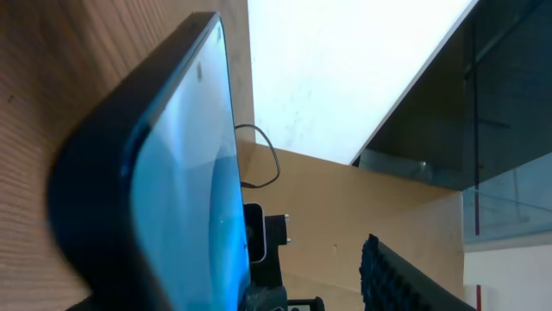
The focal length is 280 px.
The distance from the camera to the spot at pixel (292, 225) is 37.1 inches.
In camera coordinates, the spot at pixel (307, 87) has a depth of 27.7 inches.
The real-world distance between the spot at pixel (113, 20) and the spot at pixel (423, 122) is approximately 36.0 inches.
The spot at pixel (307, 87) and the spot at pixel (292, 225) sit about 18.6 inches from each other.
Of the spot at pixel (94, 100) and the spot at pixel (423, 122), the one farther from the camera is the spot at pixel (423, 122).
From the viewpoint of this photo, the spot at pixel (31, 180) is 7.2 inches away.
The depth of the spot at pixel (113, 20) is 8.4 inches.
